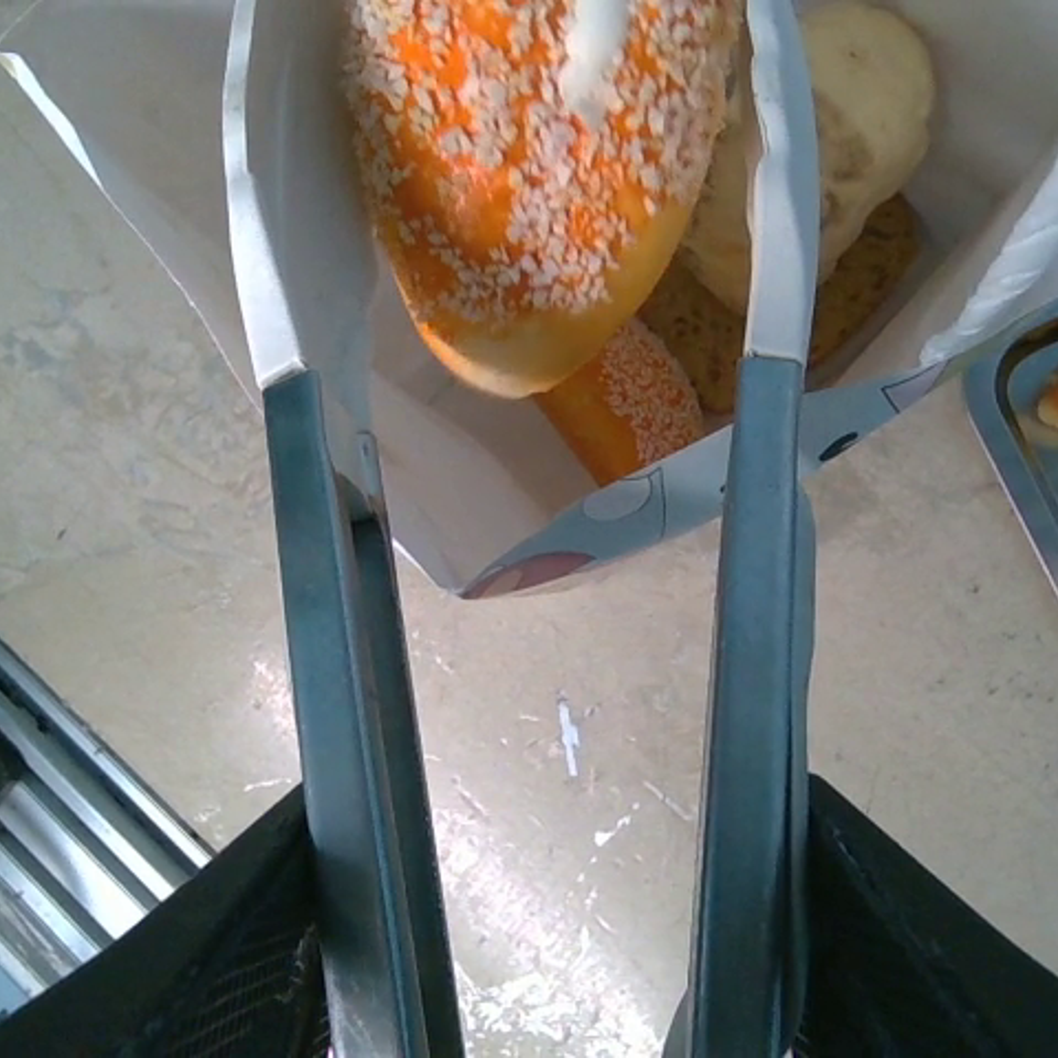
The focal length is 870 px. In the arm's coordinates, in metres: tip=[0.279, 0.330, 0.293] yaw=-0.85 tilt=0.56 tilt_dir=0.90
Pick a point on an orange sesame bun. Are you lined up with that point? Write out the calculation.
Orange sesame bun: pixel (525, 157)
Where the gripper would land: (638, 643)
Offset right in the image: about -0.005 m
Offset up in the image: about 0.085 m
Image right, in the arm's axes = (cos(yaw), sin(yaw)) = (cos(-0.85), sin(-0.85)) = (0.660, -0.751)
Image up, in the arm's axes = (-sin(yaw), cos(yaw)) = (0.751, 0.660)
Move = offset right * image right + offset up * image up = -0.005 * (0.660, -0.751) + 0.085 * (0.751, 0.660) = (0.061, 0.060) m
Goal = tip + move = (0.279, 0.330) + (0.061, 0.060) = (0.340, 0.390) m
Length of the move = sqrt(0.061^2 + 0.060^2) = 0.086 m
Lined up (within 0.02 m)? 0.086 >= 0.02, so no
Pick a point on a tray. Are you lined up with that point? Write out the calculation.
Tray: pixel (1043, 530)
Where the gripper would land: (638, 643)
Offset right in the image: about 0.168 m
Offset up in the image: about 0.046 m
Image right, in the arm's axes = (cos(yaw), sin(yaw)) = (cos(-0.85), sin(-0.85)) = (0.660, -0.751)
Image up, in the arm's axes = (-sin(yaw), cos(yaw)) = (0.751, 0.660)
Move = offset right * image right + offset up * image up = 0.168 * (0.660, -0.751) + 0.046 * (0.751, 0.660) = (0.145, -0.096) m
Goal = tip + move = (0.279, 0.330) + (0.145, -0.096) = (0.424, 0.234) m
Length of the move = sqrt(0.145^2 + (-0.096)^2) = 0.174 m
Lined up (within 0.02 m)? 0.174 >= 0.02, so no
